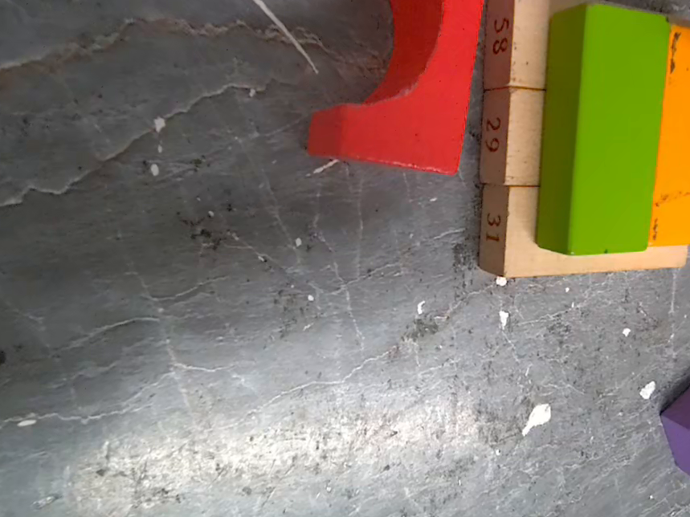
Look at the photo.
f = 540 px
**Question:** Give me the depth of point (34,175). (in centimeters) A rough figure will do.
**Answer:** About 13 cm

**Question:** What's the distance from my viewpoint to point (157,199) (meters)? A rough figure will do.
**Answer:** About 0.13 m

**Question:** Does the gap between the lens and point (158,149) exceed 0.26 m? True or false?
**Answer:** False

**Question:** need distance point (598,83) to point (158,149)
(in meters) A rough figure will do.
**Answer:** About 0.11 m

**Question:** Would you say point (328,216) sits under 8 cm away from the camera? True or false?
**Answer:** False

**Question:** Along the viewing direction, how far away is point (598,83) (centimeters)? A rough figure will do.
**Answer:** About 13 cm

